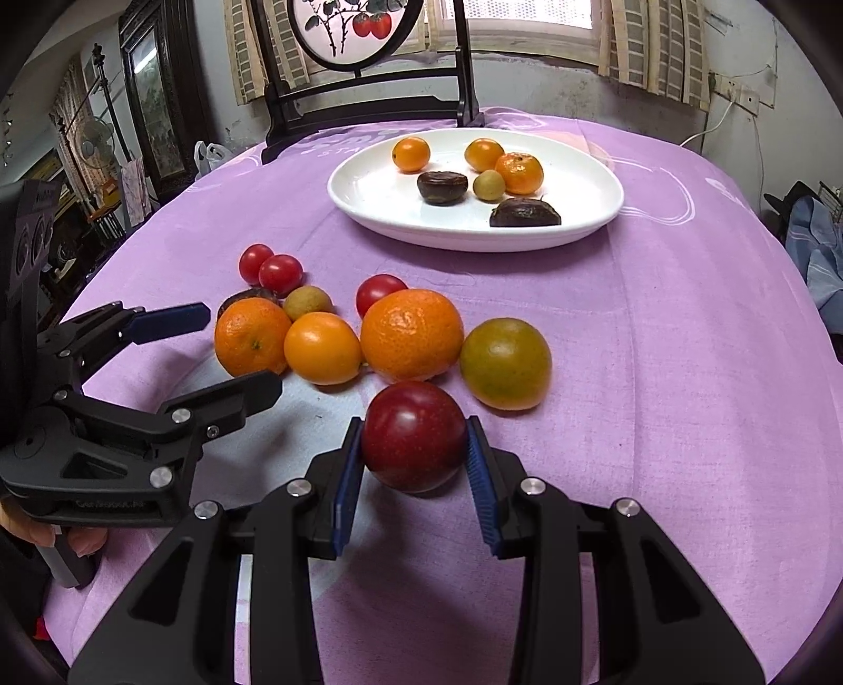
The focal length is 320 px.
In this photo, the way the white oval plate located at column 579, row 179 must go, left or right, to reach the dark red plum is left.
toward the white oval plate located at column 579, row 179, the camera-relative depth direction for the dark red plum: farther
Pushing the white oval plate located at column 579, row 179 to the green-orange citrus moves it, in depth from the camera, closer
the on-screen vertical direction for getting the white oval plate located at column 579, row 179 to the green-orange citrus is down
